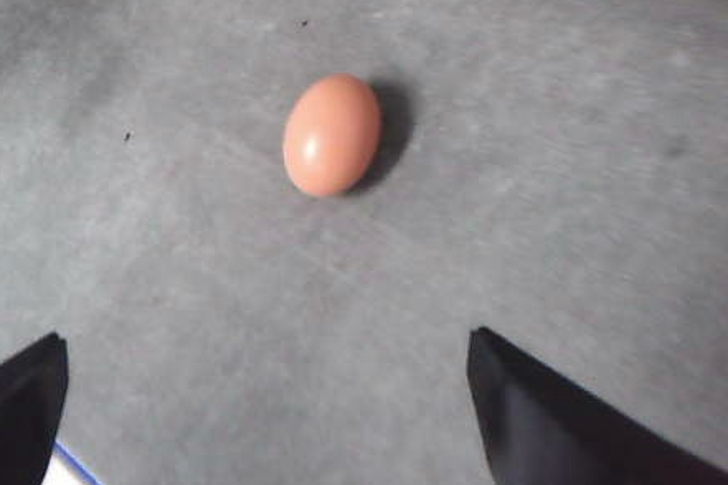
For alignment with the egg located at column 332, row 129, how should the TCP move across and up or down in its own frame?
It's 1.1 inches to the right and 1.1 inches down in the gripper's frame.
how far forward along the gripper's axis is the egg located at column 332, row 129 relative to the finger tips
8.4 inches or so.
